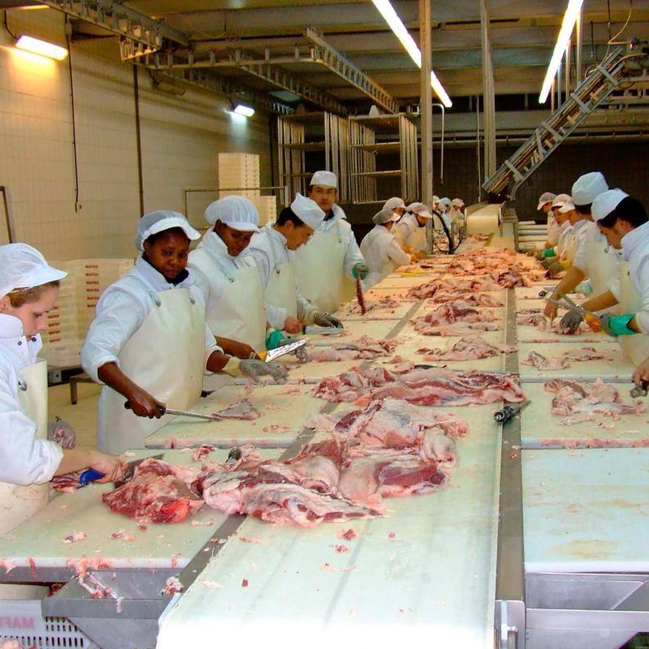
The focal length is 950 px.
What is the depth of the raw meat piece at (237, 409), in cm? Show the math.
Endpoints: (213, 414), (260, 414)
Real size ≈ 18.5 cm
Apparent size = 260 − 213 = 47 px
Distance = focal length × real size ÷ apparent size = 950 × 18.5 ÷ 47 = 373.9 cm
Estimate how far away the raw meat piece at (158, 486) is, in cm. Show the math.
Endpoints: (102, 498), (202, 499)
Real size ≈ 27.5 cm
Apparent size = √((202 − 102)² + (499 − 498)²) = 100 px
Distance = focal length × real size ÷ apparent size = 950 × 27.5 ÷ 100 = 261.2 cm
